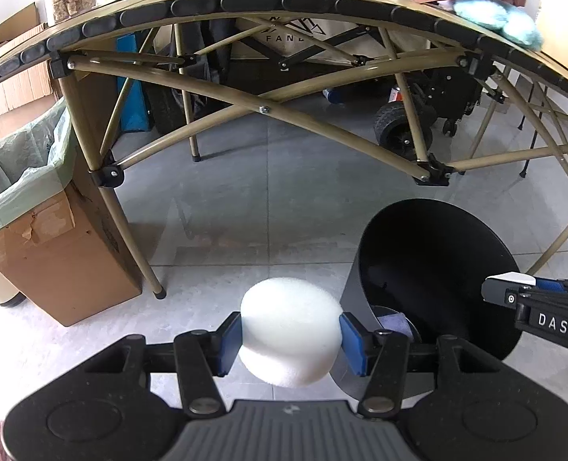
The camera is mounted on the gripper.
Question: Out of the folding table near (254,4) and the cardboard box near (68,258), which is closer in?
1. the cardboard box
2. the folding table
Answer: 2.

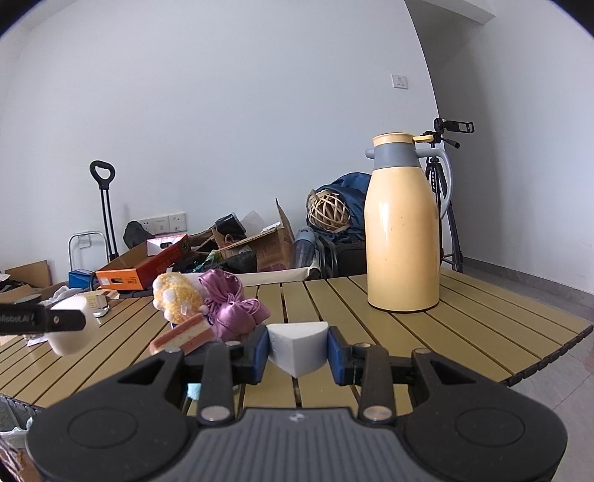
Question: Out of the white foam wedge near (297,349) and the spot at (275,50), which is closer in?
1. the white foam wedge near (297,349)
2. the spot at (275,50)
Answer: 1.

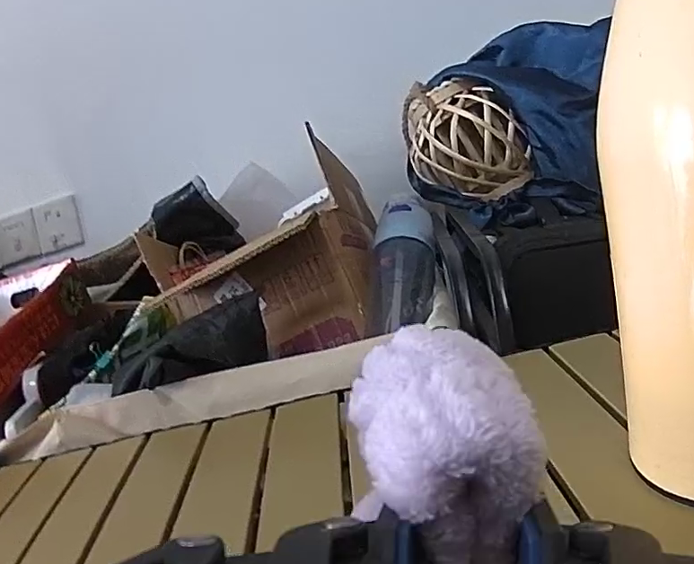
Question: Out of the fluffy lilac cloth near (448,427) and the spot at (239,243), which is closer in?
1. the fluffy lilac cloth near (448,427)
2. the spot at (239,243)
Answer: 1.

